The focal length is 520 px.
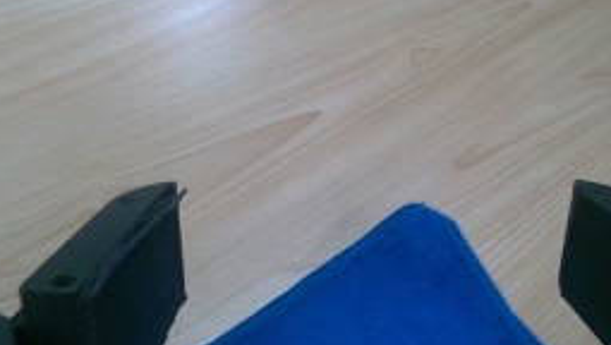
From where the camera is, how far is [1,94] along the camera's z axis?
197 millimetres

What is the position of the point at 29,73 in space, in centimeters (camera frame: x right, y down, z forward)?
(-10.8, -3.9, 20.6)

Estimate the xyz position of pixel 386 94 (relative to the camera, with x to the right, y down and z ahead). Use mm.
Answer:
(38, -36, 240)

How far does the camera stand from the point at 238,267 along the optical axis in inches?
6.94

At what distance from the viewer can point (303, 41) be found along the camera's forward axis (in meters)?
0.249

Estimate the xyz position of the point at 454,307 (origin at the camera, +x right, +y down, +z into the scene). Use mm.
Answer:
(51, 46, 175)

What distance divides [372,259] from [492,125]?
0.341 ft

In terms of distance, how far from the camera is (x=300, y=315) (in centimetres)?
16.5

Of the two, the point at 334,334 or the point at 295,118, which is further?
the point at 295,118

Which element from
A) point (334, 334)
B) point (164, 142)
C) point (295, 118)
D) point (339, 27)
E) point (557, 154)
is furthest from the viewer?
point (339, 27)

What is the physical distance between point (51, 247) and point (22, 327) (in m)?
0.110

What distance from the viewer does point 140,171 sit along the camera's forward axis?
0.190 m

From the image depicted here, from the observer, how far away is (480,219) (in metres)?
0.209

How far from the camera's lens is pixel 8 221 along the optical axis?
16.9cm

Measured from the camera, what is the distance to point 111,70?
215 millimetres

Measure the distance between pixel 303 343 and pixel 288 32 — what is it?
15.2 cm

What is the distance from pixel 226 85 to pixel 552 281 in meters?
0.154

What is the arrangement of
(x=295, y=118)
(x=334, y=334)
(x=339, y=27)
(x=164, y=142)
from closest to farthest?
(x=334, y=334)
(x=164, y=142)
(x=295, y=118)
(x=339, y=27)

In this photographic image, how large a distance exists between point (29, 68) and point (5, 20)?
0.099ft

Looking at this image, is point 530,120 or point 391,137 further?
point 530,120

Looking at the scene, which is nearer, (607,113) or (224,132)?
(224,132)

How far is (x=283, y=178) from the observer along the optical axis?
20.1 cm

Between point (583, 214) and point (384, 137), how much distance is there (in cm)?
13.6
